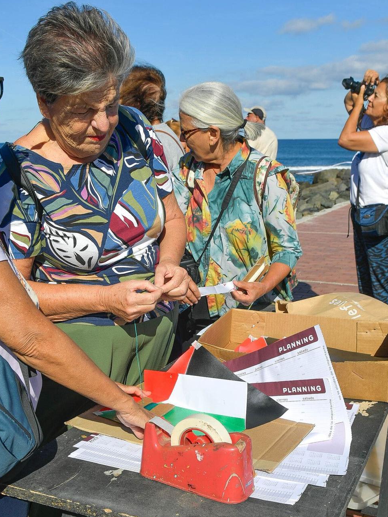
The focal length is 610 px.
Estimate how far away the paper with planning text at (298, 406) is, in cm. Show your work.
Opposite edges: (253, 385), (329, 385)
Real size ≈ 20.6 cm
Size in pixels = 329 − 253 = 76 px
Distance from the camera = focal length × real size ÷ size in pixels = 610 × 20.6 ÷ 76 = 165.3 cm
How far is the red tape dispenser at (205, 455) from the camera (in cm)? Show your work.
Opposite edges: (143, 435), (253, 472)
Real size ≈ 26.0 cm
Size in pixels = √((253 − 143)² + (472 − 435)²) = 116 px
Distance from the camera = focal length × real size ÷ size in pixels = 610 × 26.0 ÷ 116 = 136.7 cm
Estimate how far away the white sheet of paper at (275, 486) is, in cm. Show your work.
Opposite edges: (254, 478), (304, 490)
Real size ≈ 11.7 cm
Size in pixels = √((304 − 254)² + (490 − 478)²) = 51 px
Distance from the camera = focal length × real size ÷ size in pixels = 610 × 11.7 ÷ 51 = 139.9 cm
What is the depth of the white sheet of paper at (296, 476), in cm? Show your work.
Opposite edges: (274, 469), (326, 482)
Real size ≈ 12.6 cm
Size in pixels = √((326 − 274)² + (482 − 469)²) = 54 px
Distance from the camera = focal length × real size ÷ size in pixels = 610 × 12.6 ÷ 54 = 142.3 cm
